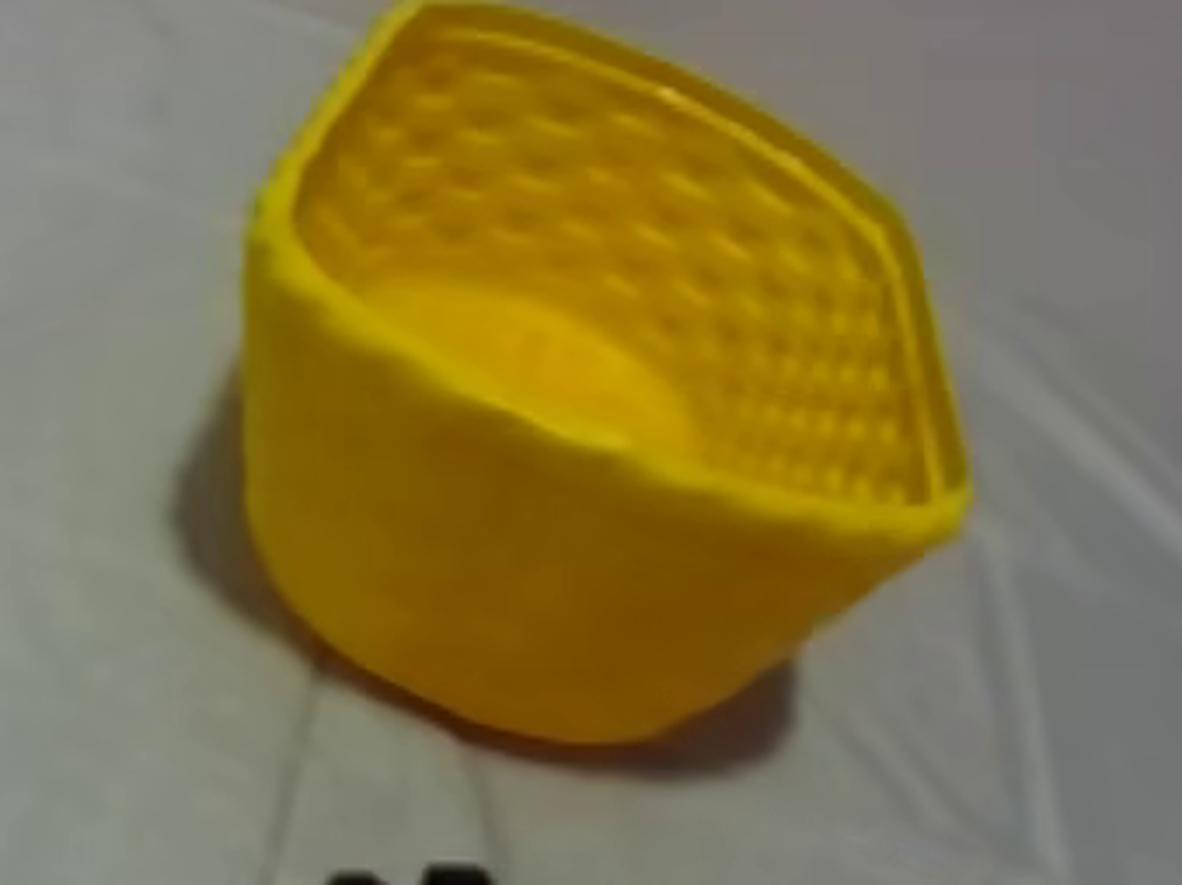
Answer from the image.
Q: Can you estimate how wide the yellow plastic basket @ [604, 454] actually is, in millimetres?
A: About 157 mm.
